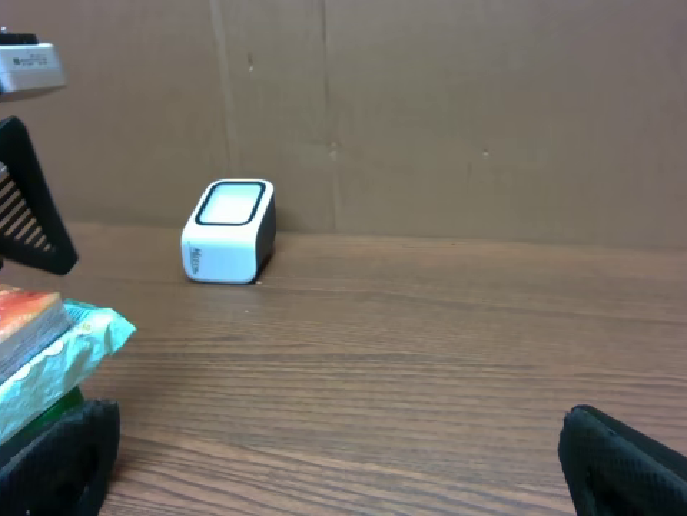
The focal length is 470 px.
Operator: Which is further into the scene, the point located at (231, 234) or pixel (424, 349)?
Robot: The point located at (231, 234) is deeper.
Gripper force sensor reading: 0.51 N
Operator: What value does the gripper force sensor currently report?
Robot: The gripper force sensor reports 0.51 N.
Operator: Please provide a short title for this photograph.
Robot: Robot Gripper's View of a Tabletop
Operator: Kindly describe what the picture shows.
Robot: The picture shows a small white device with rounded edges standing on a brown wood-grain surface before a plain brown backdrop, with a shiny teal packet and other partly visible items at the left and dark gripper fingers at the lower corners.
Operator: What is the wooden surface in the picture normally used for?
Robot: It is normally used as a flat support on which objects may be placed.
